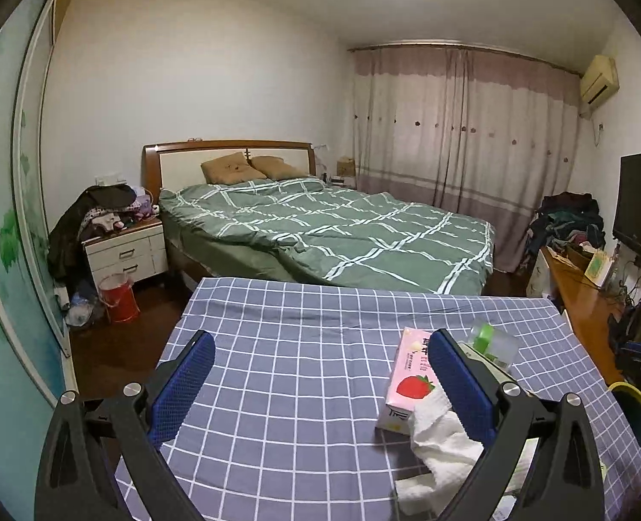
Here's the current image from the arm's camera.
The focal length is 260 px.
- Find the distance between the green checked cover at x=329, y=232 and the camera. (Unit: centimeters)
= 125.0
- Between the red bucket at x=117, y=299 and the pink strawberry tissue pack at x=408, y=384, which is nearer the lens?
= pink strawberry tissue pack
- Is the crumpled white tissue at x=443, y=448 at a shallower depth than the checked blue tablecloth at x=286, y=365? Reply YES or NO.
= YES
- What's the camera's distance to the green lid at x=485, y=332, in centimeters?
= 26.6
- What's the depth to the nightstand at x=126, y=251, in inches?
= 53.7
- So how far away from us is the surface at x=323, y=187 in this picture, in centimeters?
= 252.7
